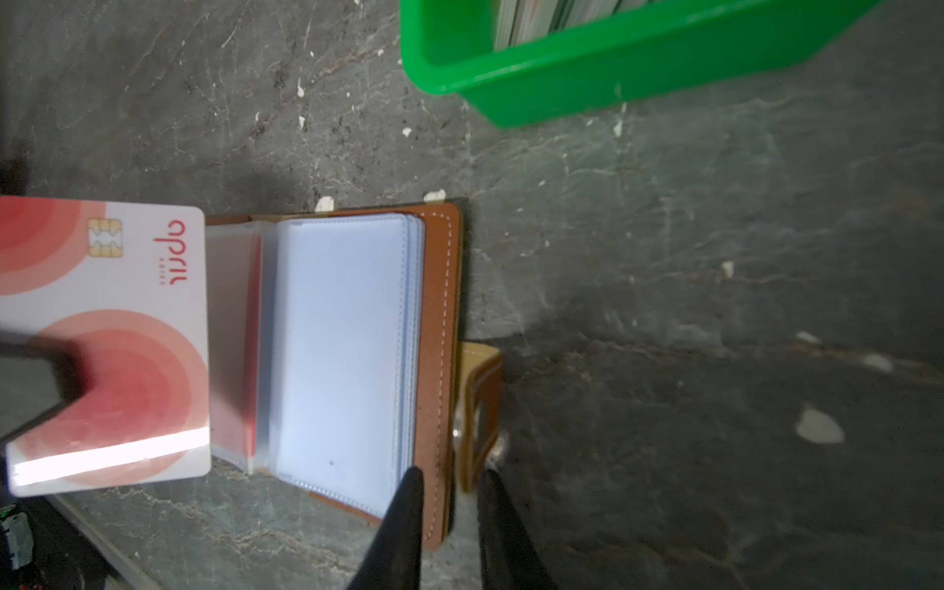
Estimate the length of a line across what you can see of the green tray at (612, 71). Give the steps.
True size ≈ 9.0 cm
Opposite edges: (402, 64), (794, 64)
Size in the image = 794 − 402 = 392 px
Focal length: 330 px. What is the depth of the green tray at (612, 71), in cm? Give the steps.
Distance = focal length × true size ÷ size in the image = 330 × 9.0 ÷ 392 = 7.6 cm
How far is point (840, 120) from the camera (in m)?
0.073
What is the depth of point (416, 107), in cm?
11.8
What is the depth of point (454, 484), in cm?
10.8
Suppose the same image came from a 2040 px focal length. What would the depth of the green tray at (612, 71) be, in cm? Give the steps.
Distance = focal length × true size ÷ size in the image = 2040 × 9.0 ÷ 392 = 46.8 cm
